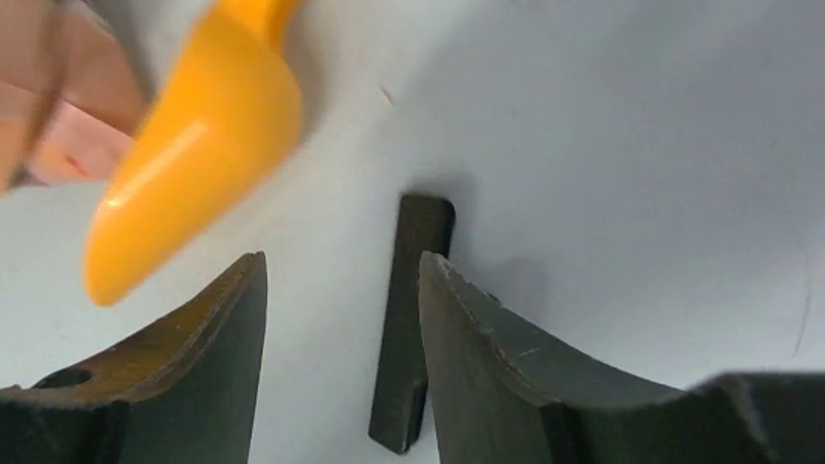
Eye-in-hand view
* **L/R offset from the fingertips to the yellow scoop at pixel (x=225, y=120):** Left 0.039 m
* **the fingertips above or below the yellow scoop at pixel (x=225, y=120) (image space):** Below
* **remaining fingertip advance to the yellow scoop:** 0.064 m
